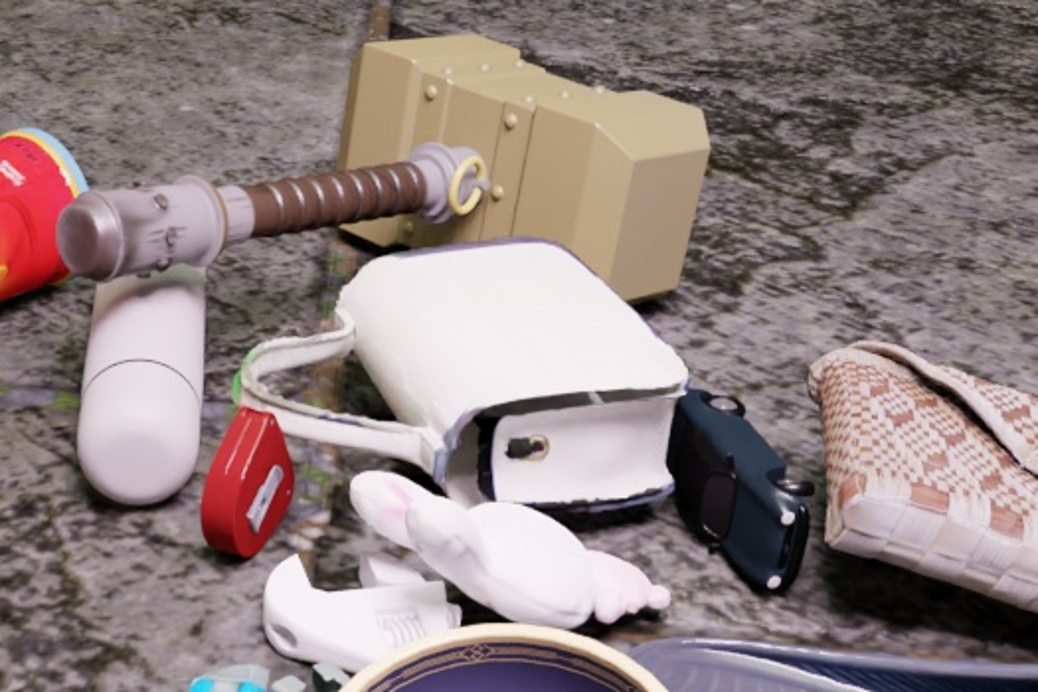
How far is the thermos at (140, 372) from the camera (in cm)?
82.7
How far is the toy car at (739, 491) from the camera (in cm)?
73.9
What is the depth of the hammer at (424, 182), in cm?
86.8
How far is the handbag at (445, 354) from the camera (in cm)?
76.7
